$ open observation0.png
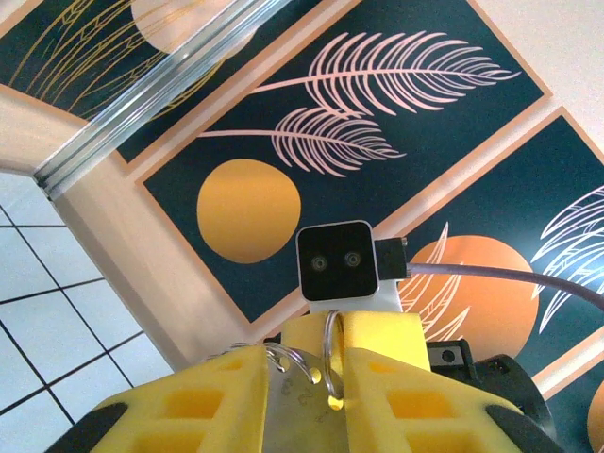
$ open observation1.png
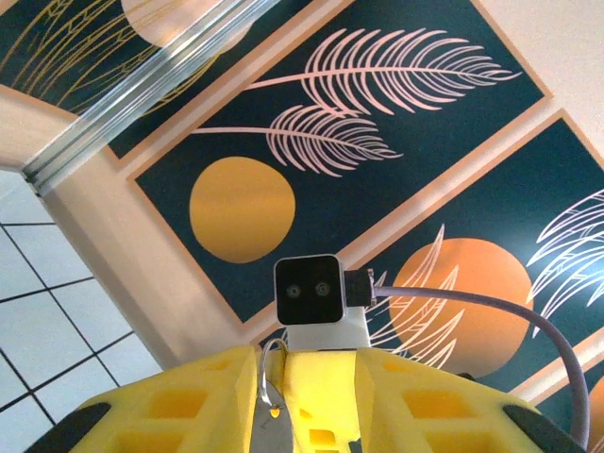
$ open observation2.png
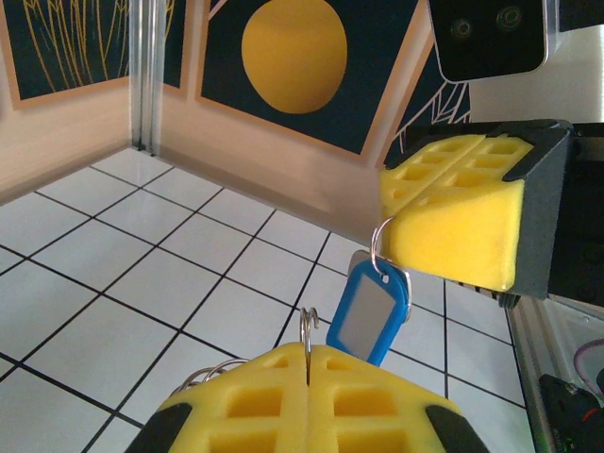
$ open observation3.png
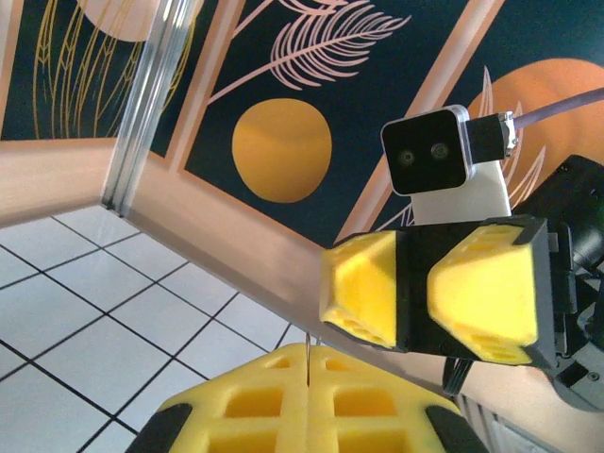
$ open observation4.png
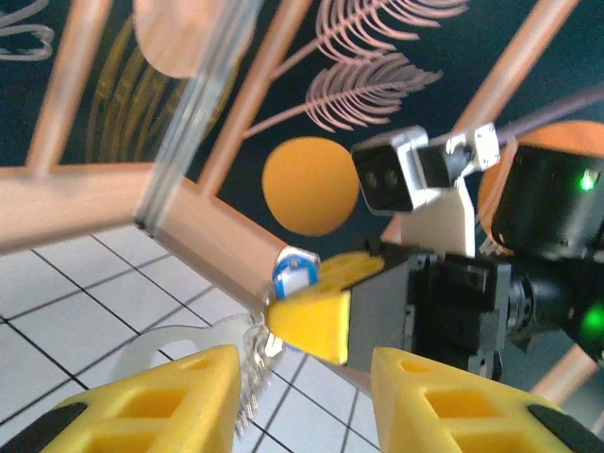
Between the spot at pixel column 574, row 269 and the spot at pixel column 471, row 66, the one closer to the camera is the spot at pixel column 574, row 269.
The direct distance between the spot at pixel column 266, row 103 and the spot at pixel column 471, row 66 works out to 34 centimetres.
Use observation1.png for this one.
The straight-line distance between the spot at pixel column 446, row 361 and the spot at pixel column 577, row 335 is 21 centimetres.
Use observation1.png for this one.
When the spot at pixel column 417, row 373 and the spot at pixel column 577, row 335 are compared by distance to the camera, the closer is the spot at pixel column 417, row 373.
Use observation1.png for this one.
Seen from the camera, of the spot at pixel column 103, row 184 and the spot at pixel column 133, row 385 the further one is the spot at pixel column 103, row 184.
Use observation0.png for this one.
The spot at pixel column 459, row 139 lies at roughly 60 centimetres from the camera.
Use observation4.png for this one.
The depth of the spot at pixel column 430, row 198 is 20 centimetres.
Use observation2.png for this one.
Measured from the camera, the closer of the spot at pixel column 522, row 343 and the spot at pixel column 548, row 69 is the spot at pixel column 548, row 69.
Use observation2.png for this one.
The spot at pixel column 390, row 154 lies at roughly 63 centimetres from the camera.
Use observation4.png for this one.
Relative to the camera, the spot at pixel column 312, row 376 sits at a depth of 59 centimetres.
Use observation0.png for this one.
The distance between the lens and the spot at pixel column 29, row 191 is 55 centimetres.
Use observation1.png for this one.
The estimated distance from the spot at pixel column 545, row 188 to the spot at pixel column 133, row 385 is 67 centimetres.
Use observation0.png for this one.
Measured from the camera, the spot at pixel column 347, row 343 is 10 centimetres away.
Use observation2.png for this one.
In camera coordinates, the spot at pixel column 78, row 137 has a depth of 60 centimetres.
